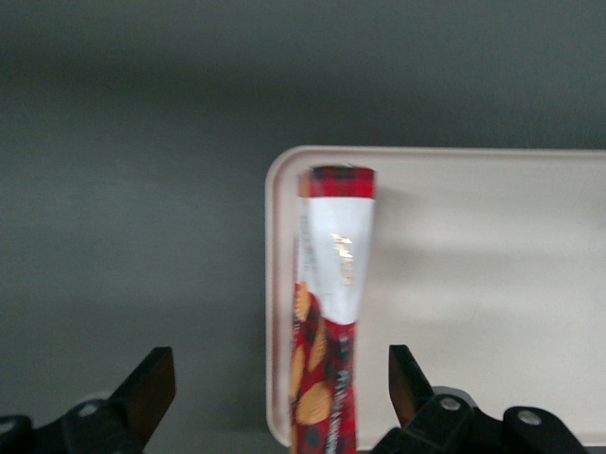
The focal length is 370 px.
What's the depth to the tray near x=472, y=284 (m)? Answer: roughly 0.325 metres
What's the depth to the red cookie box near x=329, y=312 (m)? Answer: roughly 0.215 metres
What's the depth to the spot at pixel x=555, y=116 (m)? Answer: roughly 0.316 metres
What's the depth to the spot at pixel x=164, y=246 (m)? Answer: roughly 0.312 metres
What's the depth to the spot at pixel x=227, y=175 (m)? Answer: roughly 0.310 metres
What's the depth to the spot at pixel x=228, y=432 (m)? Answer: roughly 0.328 metres
